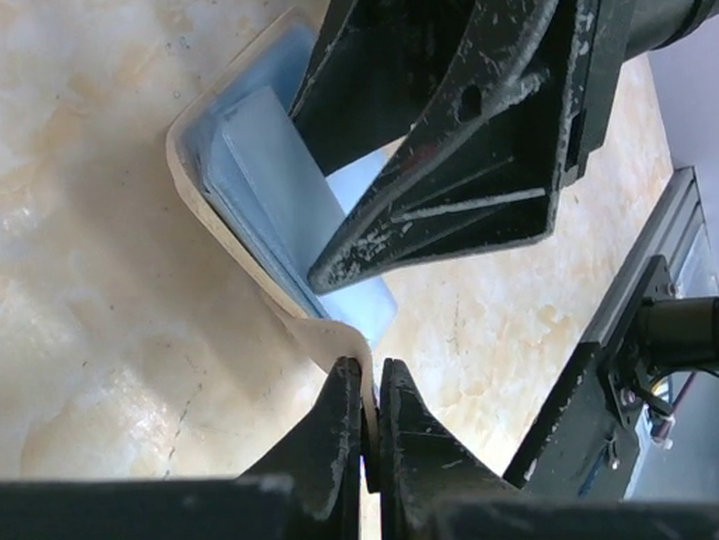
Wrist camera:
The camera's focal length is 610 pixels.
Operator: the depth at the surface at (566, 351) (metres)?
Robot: 0.423 m.
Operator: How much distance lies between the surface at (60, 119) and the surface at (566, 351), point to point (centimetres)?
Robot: 35.3 cm.
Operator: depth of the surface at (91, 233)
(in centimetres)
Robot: 18.1 cm.
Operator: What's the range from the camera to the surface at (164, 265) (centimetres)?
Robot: 19.7 cm.
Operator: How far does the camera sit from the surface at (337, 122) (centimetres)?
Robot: 21.2 cm.
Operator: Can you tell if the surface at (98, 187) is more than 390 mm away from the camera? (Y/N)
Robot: N.
